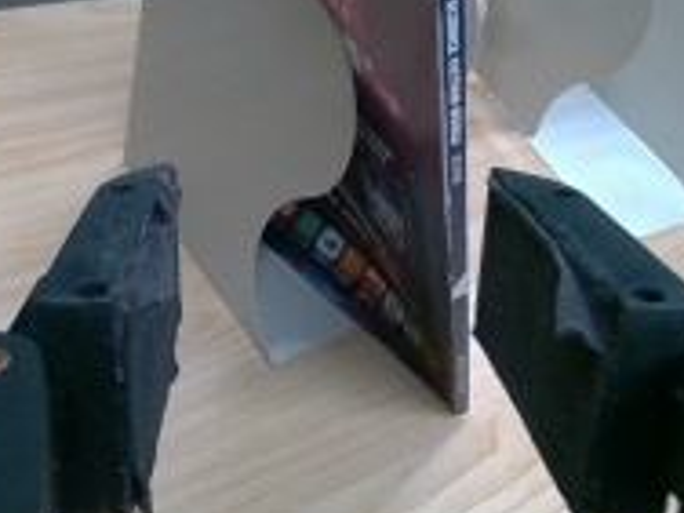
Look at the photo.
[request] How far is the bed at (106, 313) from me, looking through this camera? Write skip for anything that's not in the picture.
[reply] skip
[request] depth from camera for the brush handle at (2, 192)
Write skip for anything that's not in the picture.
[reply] skip
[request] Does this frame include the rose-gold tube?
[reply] no
